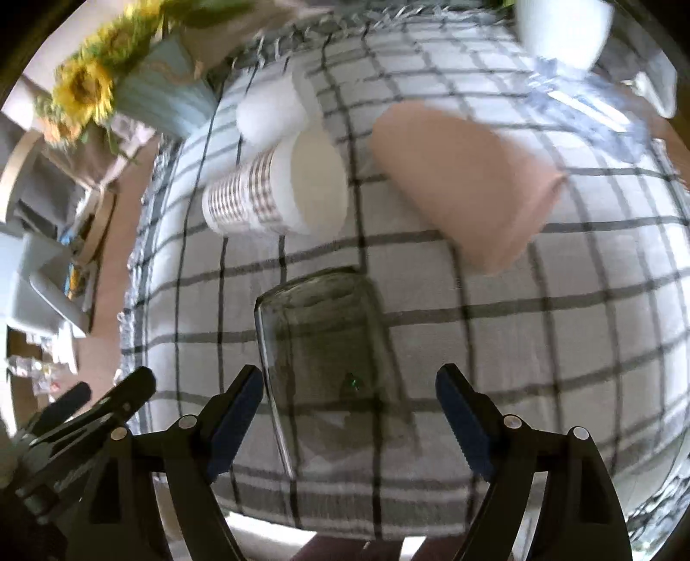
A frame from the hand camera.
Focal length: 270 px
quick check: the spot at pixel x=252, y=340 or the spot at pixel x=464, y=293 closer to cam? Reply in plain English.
Weighing the spot at pixel x=252, y=340 against the spot at pixel x=464, y=293 for camera distance, the nearer is the spot at pixel x=464, y=293.

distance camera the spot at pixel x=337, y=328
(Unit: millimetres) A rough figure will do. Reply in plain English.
From the viewpoint of this photo, the spot at pixel x=337, y=328 is 168 millimetres away.

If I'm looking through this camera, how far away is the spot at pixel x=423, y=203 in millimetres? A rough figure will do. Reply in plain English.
The camera depth at the spot at pixel x=423, y=203 is 138 millimetres.

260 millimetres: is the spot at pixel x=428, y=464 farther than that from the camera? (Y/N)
N

